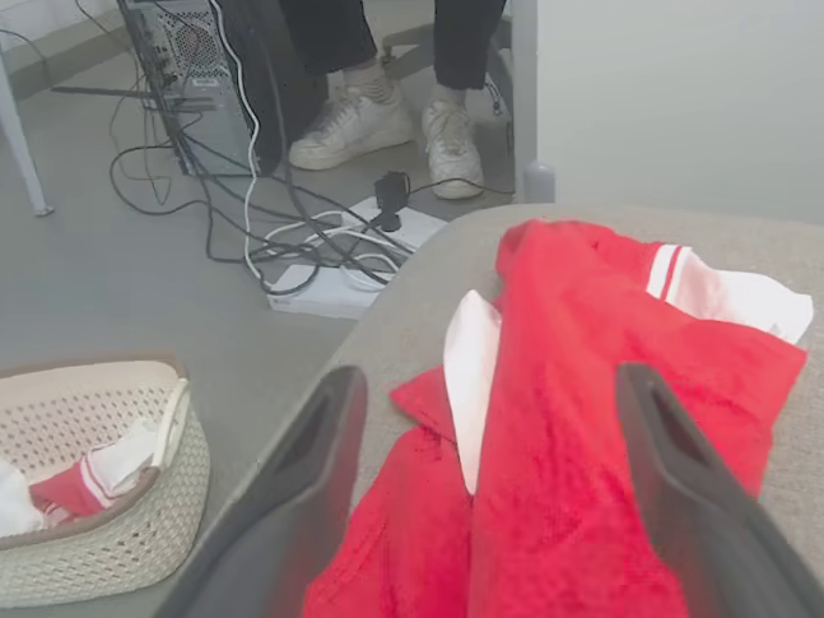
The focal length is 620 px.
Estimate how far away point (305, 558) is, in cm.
7.8
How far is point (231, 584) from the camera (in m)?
0.067
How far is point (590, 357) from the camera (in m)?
0.251
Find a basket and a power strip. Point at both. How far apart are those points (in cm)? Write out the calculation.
Basket: at (35, 416), depth ≈ 71.9 cm
Power strip: at (334, 298), depth ≈ 102.1 cm
Difference in the image plane ≈ 31.7 cm
Depth difference = 102.1 − 71.9 = 30.2 cm
Total distance = √(difference in the image plane² + depth difference²) = √(31.7² + 30.2²) = 43.8 cm
